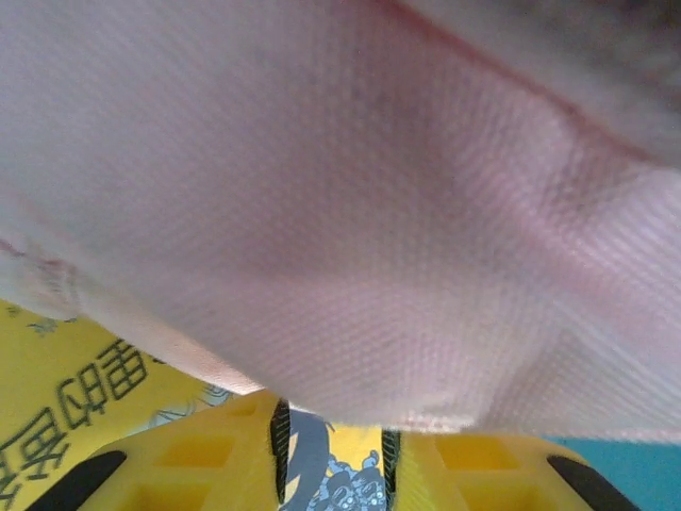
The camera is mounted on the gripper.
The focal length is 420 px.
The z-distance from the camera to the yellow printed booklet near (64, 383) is 12.6 centimetres.
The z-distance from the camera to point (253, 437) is 6.9 centimetres.
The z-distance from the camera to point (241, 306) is 6.2 centimetres.
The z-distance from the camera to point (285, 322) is 6.1 centimetres.
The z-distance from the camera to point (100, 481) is 5.7 centimetres.
